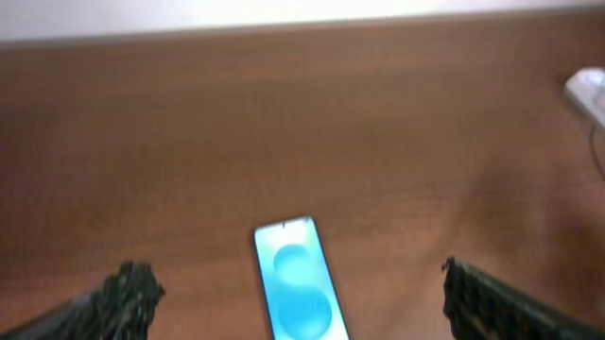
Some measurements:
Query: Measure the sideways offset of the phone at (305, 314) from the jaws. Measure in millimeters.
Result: right: 3
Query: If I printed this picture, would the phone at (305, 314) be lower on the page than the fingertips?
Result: yes
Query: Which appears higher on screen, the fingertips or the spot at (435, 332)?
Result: the fingertips
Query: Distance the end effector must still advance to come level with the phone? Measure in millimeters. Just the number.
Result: 149
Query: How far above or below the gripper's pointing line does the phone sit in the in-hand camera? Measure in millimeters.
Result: down: 203
